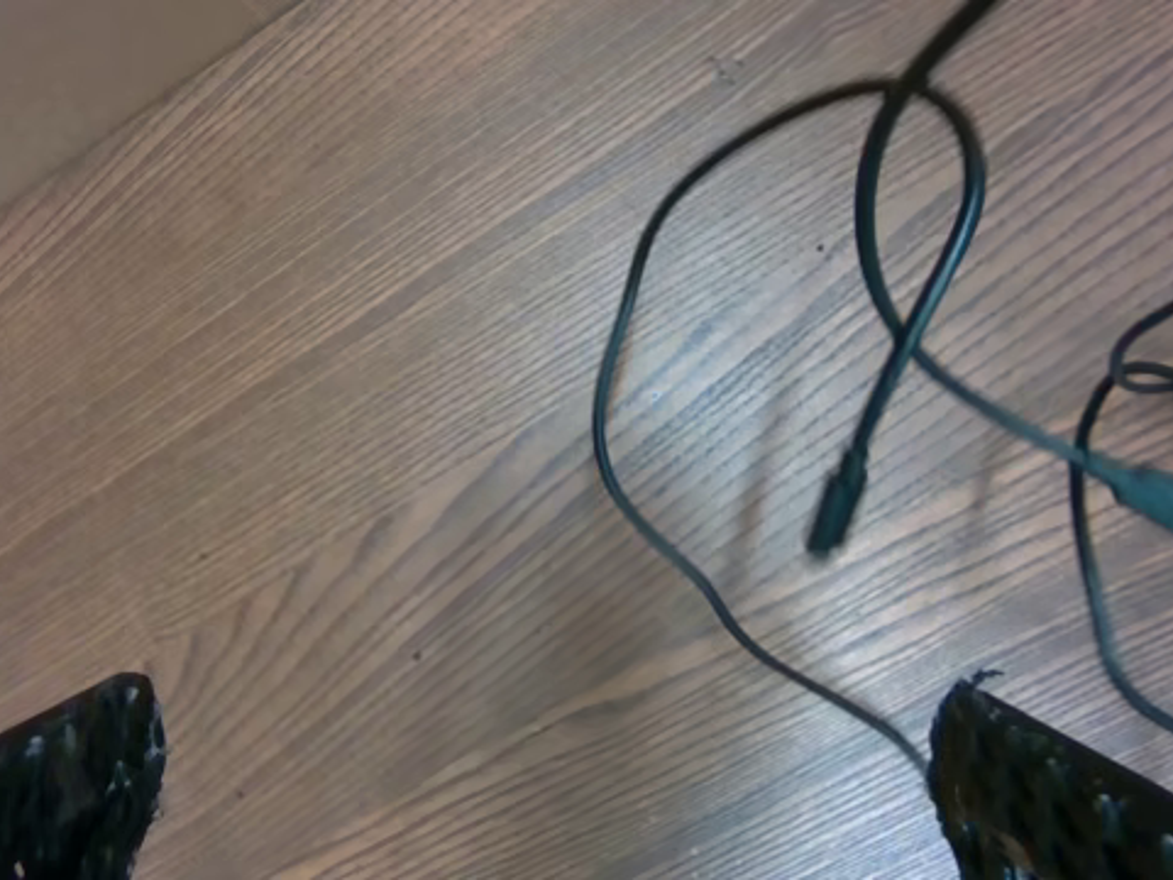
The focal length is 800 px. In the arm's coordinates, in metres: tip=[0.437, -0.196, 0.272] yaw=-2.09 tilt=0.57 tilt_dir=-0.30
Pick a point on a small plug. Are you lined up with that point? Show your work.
Small plug: pixel (844, 485)
Going straight down, the gripper lands at: (636, 570)
Error right in the image ~ 0.093 m
Error up in the image ~ 0.041 m
Image right, in the arm's axes = (cos(yaw), sin(yaw)) = (cos(-2.09), sin(-2.09)) = (-0.496, -0.868)
Image up, in the arm's axes = (-sin(yaw), cos(yaw)) = (0.868, -0.496)
Move = error right * image right + error up * image up = 0.093 * (-0.496, -0.868) + 0.041 * (0.868, -0.496) = (-0.011, -0.101) m
Target = tip + move = (0.437, -0.196) + (-0.011, -0.101) = (0.426, -0.297) m
Length of the move = sqrt((-0.011)**2 + (-0.101)**2) = 0.102 m
Lined up (within 0.02 m)? 0.102 >= 0.02, so no
